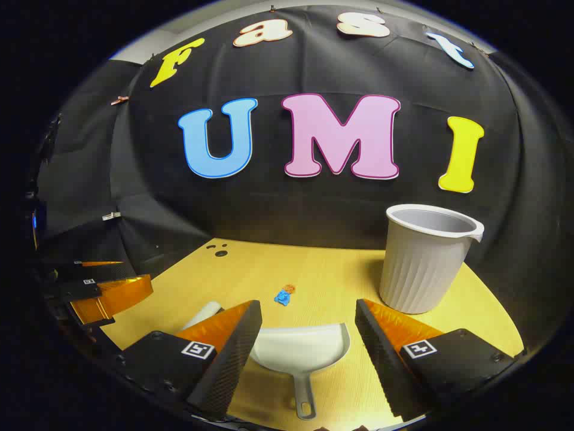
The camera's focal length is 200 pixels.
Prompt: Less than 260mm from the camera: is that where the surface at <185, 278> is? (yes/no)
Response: No

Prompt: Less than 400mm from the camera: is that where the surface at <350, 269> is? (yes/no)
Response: No

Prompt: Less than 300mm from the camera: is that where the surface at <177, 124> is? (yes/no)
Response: No

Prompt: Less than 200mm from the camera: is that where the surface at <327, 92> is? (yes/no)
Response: No

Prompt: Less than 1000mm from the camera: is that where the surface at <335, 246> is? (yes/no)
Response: Yes

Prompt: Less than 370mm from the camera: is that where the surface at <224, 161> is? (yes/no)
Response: No

